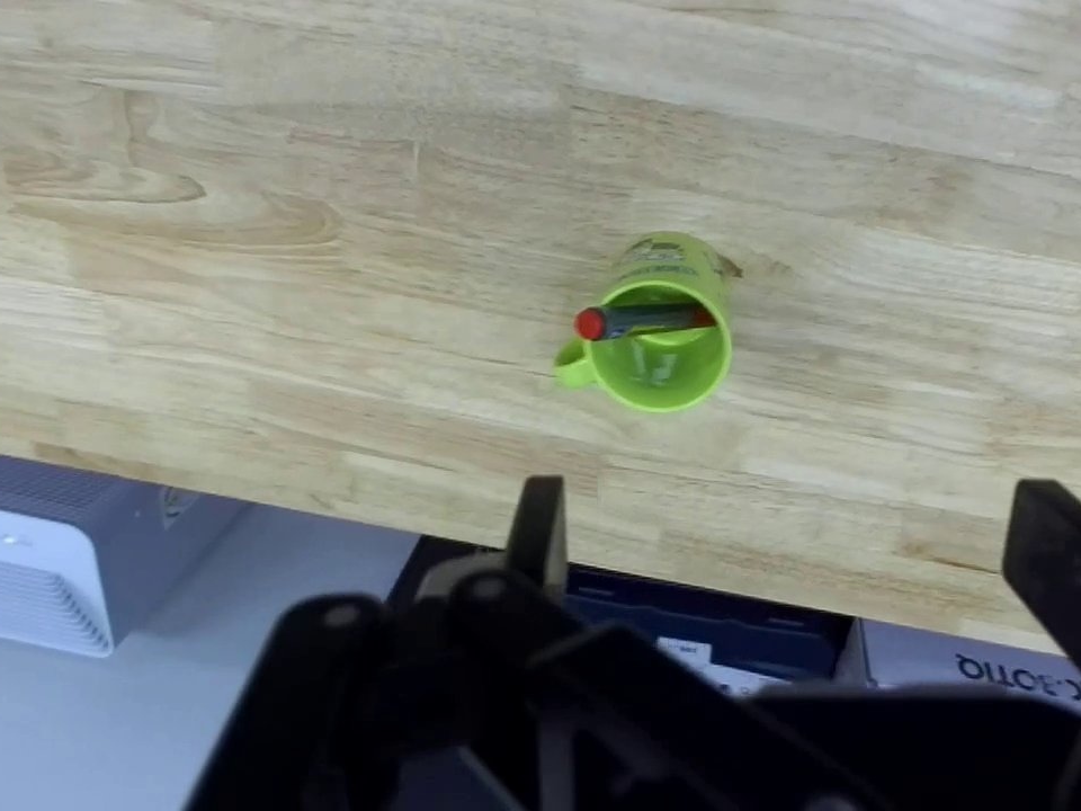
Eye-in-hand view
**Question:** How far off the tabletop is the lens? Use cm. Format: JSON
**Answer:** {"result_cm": 53.2}

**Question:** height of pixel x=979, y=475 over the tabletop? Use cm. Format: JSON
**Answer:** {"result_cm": 0.0}

